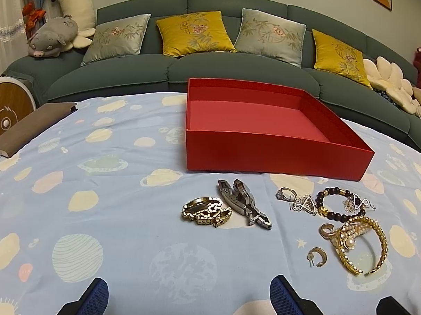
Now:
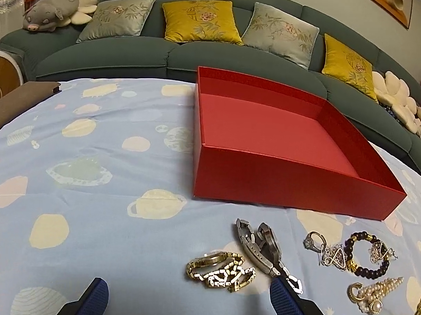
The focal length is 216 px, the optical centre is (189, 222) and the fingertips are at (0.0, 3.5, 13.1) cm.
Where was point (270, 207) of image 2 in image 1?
[248, 173]
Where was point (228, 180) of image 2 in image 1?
[209, 154]
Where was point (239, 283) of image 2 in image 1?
[219, 218]
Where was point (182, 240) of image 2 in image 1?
[178, 196]
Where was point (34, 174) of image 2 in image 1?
[68, 169]
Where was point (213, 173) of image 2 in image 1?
[199, 151]
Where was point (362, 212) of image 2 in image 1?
[335, 174]
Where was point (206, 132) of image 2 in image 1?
[191, 122]
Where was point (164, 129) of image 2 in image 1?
[165, 130]
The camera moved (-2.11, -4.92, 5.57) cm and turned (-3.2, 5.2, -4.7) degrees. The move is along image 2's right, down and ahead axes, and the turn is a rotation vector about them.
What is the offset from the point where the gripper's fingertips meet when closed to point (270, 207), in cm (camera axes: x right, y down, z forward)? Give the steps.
In image 1: (248, 173)
Lens distortion: small
Without the rotation = (248, 173) rotated by (3.2, -5.2, 4.7) degrees = (232, 166)
Shift in y = 166 - 207 = -41 px
Pixels from centre = 166 - 222 = -56 px
Depth = (focal length * move down - pixels from centre * move ahead) / shift = (216 * (-4.92) - (-56) * 5.57) / (-41) = (-1062.72 - (-311.92)) / (-41) = -750.8 / (-41) = 18.3 cm
Right of the camera ≈ 7.2 cm
Down from the camera ≈ -1.3 cm
Offset = (right, down, depth) - fingertips = (7.2, -1.3, 18.3) - (0.0, 3.5, 13.1) = (7.2, -4.8, 5.2) cm
Between the fingers? no
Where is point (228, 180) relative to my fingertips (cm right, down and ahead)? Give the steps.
In image 1: (209, 154)
Lens distortion: small
Without the rotation = (209, 154) rotated by (3.2, -5.2, 4.7) degrees = (196, 142)
Shift in y = 142 - 180 = -38 px
Pixels from centre = 142 - 222 = -80 px
Depth = (focal length * move down - pixels from centre * move ahead) / shift = (216 * (-4.92) - (-80) * 5.57) / (-38) = (-1062.72 - (-445.6)) / (-38) = -617.12 / (-38) = 16.2 cm
Right of the camera = (x - centre x) * depth / focal length = (228 - 189) * 16.2 / 216 = 2.9 cm
Down from the camera = (y - centre y) * depth / focal length = (180 - 222) * 16.2 / 216 = -3.1 cm
Offset = (right, down, depth) - fingertips = (2.9, -3.1, 16.2) - (0.0, 3.5, 13.1) = (2.9, -6.6, 3.1) cm
Between the fingers? no
